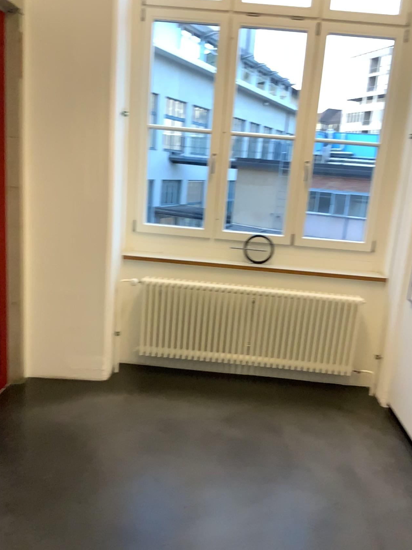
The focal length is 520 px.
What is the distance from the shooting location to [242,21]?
3.72 metres

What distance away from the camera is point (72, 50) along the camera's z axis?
10.9 feet

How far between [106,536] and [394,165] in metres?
3.09

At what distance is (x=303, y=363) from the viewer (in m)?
3.88

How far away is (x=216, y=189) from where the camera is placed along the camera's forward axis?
3.96 m

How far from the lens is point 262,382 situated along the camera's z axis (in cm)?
395

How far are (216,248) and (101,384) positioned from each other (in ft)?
4.42

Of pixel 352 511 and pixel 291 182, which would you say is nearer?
pixel 352 511

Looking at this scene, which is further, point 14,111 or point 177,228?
point 177,228

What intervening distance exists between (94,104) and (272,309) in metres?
1.86

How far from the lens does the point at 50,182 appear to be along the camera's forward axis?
3.47 meters

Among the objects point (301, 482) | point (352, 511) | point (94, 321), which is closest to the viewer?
point (352, 511)

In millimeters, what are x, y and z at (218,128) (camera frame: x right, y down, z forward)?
(95, -1086, 3881)

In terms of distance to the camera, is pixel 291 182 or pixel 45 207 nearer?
pixel 45 207

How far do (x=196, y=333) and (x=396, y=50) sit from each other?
8.22 feet

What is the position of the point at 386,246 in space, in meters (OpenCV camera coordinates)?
(1.33, -0.21, 3.79)

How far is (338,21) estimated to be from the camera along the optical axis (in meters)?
3.65

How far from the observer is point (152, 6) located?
3.64m

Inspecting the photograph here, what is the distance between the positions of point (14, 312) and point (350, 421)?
7.83 feet

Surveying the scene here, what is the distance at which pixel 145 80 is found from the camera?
3862mm

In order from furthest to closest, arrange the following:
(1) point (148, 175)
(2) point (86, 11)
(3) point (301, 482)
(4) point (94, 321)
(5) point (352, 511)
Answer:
1. (1) point (148, 175)
2. (4) point (94, 321)
3. (2) point (86, 11)
4. (3) point (301, 482)
5. (5) point (352, 511)

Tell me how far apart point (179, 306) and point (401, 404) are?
1.68 m

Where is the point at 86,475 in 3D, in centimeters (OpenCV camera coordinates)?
(-60, 102, 263)
